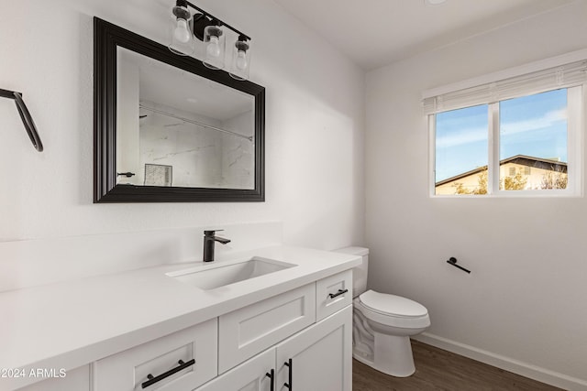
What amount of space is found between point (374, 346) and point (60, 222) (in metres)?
1.98

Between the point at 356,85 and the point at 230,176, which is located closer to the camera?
the point at 230,176

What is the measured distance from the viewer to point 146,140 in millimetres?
1172

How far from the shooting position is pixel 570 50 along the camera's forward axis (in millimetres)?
1741

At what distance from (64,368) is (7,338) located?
17cm

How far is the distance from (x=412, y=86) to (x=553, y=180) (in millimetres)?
1230

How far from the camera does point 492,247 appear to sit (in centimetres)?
200

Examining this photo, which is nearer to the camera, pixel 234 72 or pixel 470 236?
pixel 234 72

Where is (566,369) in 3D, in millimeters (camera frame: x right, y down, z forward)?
(1717, 1097, 1740)

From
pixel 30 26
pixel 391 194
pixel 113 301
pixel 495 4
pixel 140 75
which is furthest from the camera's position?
pixel 391 194

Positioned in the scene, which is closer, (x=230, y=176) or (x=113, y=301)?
(x=113, y=301)

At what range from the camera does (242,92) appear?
1.55 metres

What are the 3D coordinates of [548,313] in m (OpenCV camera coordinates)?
(1.66, 0.77, 1.81)

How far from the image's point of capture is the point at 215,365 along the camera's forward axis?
2.54 ft

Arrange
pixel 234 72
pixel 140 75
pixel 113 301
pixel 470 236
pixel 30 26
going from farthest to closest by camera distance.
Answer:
1. pixel 470 236
2. pixel 234 72
3. pixel 140 75
4. pixel 30 26
5. pixel 113 301

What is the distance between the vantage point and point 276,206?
1781 mm

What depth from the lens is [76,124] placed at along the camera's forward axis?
3.30 ft

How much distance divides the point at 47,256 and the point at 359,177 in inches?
88.9

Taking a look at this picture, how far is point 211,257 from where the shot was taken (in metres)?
1.27

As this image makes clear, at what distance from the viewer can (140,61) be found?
1.16m

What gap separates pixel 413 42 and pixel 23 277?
2.66m

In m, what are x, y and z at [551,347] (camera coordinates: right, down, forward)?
(1.67, 0.99, 1.79)

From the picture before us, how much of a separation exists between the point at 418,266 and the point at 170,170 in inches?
81.9
